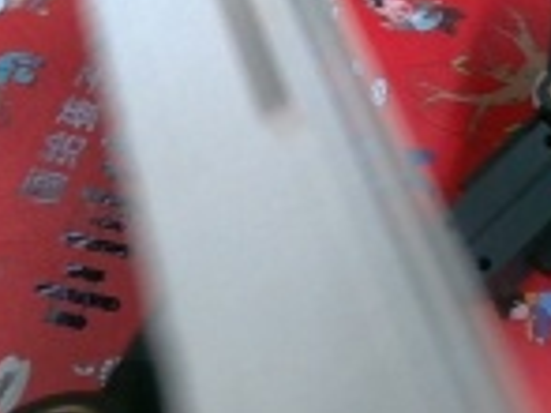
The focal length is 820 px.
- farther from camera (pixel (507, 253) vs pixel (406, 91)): pixel (406, 91)
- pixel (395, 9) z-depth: 23.4 cm
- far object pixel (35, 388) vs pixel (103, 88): pixel (103, 88)
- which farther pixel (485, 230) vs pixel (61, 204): pixel (61, 204)
